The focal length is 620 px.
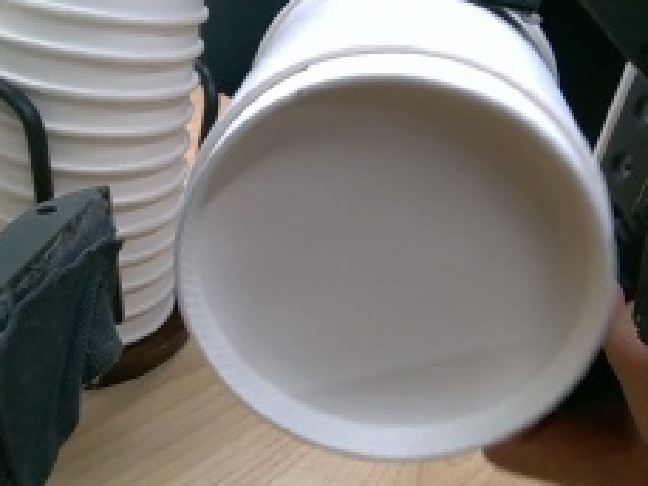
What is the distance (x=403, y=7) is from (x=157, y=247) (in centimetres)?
18.8

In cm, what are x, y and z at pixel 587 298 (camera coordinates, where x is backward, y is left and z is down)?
(-8.0, -3.4, 0.7)

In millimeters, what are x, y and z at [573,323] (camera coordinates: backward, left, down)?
(-81, -32, 10)

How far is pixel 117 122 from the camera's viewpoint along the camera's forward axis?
8.71 inches

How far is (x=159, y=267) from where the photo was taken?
0.892 ft

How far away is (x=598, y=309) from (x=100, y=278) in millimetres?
70

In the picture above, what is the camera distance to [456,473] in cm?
26.0

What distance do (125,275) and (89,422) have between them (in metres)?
0.060

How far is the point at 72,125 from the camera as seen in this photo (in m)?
0.215

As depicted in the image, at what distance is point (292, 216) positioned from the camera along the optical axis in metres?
0.080

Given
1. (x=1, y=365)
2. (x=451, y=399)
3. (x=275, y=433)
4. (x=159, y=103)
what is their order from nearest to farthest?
(x=1, y=365) < (x=451, y=399) < (x=159, y=103) < (x=275, y=433)

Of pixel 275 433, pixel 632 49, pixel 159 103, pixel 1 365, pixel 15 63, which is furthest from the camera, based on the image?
pixel 275 433

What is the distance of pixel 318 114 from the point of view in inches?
2.94

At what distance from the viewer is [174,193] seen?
0.855 ft

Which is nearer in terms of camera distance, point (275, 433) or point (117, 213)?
point (117, 213)

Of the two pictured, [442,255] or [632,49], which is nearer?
[442,255]

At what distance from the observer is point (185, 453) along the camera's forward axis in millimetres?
246

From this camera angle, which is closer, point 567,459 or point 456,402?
point 456,402

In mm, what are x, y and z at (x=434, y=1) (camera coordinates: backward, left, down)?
(-107, -20, -43)

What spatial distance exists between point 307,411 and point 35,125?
16.3cm

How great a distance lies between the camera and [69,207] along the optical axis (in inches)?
3.52

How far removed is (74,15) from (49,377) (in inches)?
6.14

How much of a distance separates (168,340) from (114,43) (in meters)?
0.138
